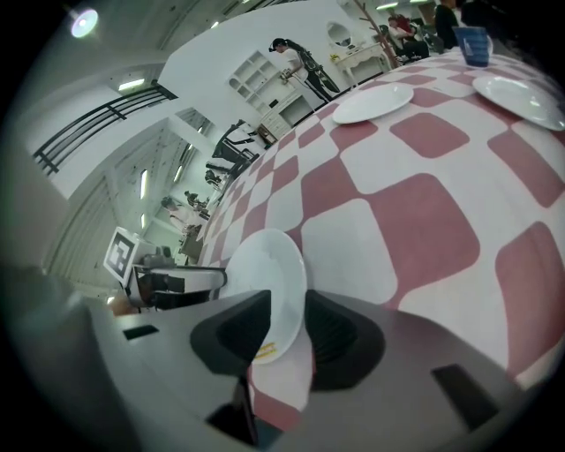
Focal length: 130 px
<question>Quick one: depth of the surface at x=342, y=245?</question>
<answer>around 4.3 inches</answer>
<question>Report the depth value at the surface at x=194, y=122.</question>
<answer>around 133.7 inches</answer>
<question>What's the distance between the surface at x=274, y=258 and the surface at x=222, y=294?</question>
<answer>around 4.4 inches</answer>
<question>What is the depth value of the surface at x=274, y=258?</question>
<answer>around 5.6 inches</answer>
